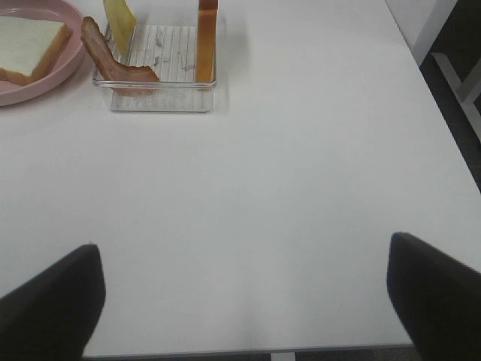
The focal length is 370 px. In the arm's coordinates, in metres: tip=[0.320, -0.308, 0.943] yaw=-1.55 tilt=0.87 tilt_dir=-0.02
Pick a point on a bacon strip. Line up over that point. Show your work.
Bacon strip: pixel (113, 71)
Spot straight below the gripper: (218, 333)
Offset right in the picture ≈ -0.127 m
Offset up in the picture ≈ 0.274 m
Picture right, in the arm's axes = (cos(yaw), sin(yaw)) = (cos(-1.55), sin(-1.55)) = (0.021, -1.000)
Picture up, in the arm's axes = (-sin(yaw), cos(yaw)) = (1.000, 0.021)
Move = offset right * picture right + offset up * picture up = -0.127 * (0.021, -1.000) + 0.274 * (1.000, 0.021) = (0.271, 0.133) m
Goal = tip + move = (0.320, -0.308) + (0.271, 0.133) = (0.591, -0.175) m
Length of the move = sqrt(0.271^2 + 0.133^2) = 0.302 m
Lined up to begin with (within 0.02 m)? 0.302 >= 0.02, so no
